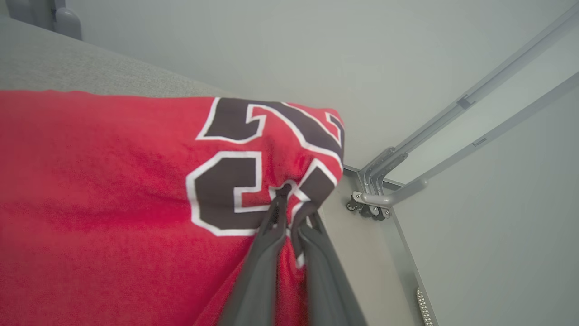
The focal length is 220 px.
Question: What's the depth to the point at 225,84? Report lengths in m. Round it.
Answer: approx. 0.56 metres

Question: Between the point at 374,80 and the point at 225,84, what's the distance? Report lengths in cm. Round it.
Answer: approx. 38 centimetres

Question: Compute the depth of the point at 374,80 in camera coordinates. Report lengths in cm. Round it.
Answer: approx. 57 centimetres

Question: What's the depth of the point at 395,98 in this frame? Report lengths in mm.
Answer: approx. 616 millimetres

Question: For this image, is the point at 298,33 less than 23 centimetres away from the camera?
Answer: no

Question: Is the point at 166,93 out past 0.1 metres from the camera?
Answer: yes

